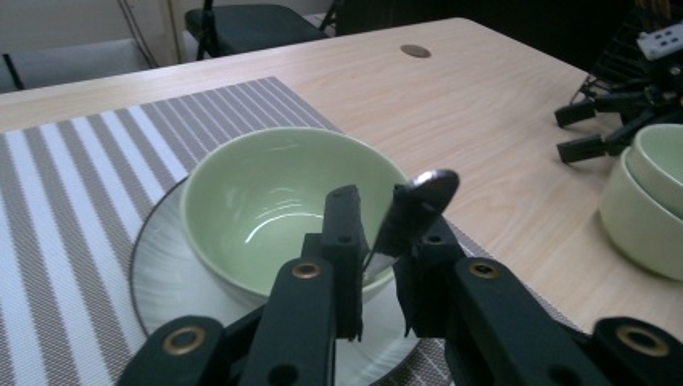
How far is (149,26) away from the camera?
1304 millimetres

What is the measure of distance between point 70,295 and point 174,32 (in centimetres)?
144.7

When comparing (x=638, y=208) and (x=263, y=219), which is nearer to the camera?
(x=263, y=219)

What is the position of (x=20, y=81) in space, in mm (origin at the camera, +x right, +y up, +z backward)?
(-1280, 445, -1379)

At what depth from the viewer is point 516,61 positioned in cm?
57.5

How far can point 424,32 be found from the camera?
61.0 cm

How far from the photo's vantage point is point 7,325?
0.608 ft

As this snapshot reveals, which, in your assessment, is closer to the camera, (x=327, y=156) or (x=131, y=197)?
(x=327, y=156)

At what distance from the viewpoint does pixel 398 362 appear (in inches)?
6.88

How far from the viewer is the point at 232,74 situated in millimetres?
409

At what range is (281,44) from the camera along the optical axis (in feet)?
3.361

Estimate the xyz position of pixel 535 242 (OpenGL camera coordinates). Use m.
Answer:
(0.160, -0.041, -0.288)

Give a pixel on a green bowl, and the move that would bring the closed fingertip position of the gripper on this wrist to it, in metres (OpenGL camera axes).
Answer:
(274, 188), offset (-0.054, 0.010, -0.118)

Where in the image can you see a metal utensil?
[414,200]

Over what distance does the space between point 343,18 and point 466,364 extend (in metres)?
1.755

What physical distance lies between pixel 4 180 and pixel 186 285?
0.554 feet

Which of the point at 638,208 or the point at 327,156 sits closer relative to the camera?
the point at 327,156

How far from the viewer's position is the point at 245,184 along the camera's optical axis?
0.709 feet

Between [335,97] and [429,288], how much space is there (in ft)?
1.167
